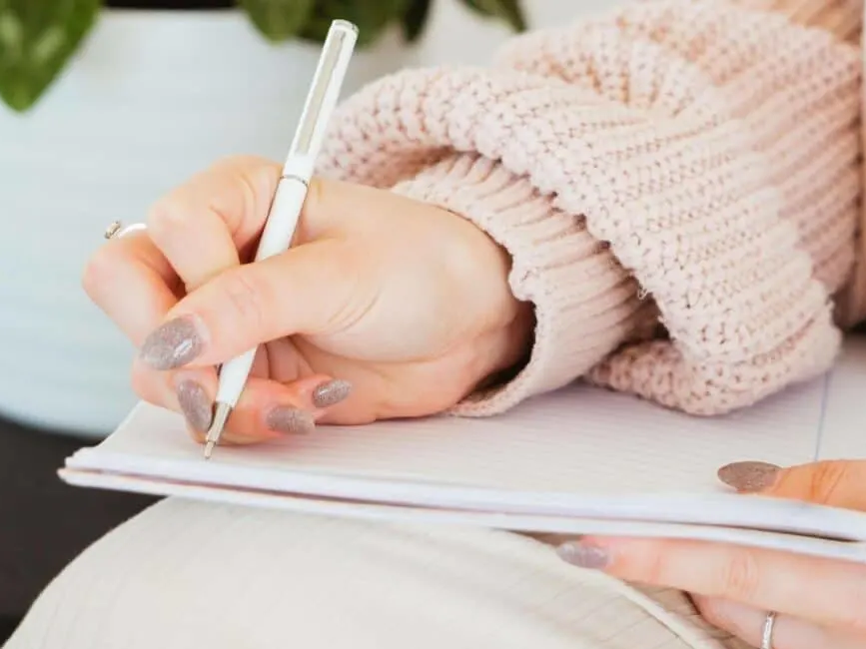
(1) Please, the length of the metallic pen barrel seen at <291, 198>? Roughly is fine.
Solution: The real-world length of the metallic pen barrel seen at <291, 198> comes to approximately 12cm.
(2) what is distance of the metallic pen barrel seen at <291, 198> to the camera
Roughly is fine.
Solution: The z-distance from the camera to the metallic pen barrel seen at <291, 198> is 42cm.
